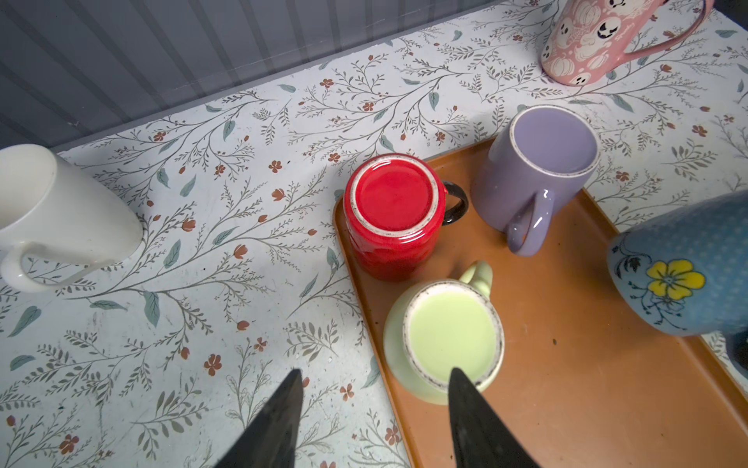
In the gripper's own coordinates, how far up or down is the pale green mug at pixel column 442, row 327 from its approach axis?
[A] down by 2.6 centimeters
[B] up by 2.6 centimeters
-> [A] down by 2.6 centimeters
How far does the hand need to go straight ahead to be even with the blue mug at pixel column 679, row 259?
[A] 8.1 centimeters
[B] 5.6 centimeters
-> [A] 8.1 centimeters
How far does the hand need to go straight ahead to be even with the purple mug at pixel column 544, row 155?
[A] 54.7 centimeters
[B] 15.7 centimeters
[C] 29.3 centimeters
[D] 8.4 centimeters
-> [B] 15.7 centimeters
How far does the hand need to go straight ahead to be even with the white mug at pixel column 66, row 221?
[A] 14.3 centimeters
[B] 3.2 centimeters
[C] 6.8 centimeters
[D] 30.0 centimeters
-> [A] 14.3 centimeters
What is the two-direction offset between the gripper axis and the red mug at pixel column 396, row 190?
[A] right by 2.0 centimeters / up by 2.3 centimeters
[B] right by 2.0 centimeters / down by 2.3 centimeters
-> [A] right by 2.0 centimeters / up by 2.3 centimeters
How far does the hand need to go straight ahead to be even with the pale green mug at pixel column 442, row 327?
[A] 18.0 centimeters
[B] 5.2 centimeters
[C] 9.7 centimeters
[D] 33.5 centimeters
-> [B] 5.2 centimeters
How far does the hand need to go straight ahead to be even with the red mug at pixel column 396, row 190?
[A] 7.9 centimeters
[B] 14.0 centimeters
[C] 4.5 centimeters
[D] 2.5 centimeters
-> [B] 14.0 centimeters
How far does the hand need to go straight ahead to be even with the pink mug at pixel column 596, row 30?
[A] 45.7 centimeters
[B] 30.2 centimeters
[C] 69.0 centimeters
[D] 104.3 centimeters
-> [B] 30.2 centimeters
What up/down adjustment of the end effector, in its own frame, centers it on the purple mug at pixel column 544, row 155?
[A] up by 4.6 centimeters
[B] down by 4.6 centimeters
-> [A] up by 4.6 centimeters
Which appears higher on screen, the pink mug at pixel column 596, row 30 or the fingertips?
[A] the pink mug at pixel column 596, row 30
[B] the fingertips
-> [A] the pink mug at pixel column 596, row 30
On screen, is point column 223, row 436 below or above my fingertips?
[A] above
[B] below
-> [B] below
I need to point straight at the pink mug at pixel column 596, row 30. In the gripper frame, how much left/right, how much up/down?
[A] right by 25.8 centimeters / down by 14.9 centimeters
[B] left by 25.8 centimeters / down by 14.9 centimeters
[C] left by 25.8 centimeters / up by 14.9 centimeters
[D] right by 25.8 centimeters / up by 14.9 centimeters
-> [D] right by 25.8 centimeters / up by 14.9 centimeters
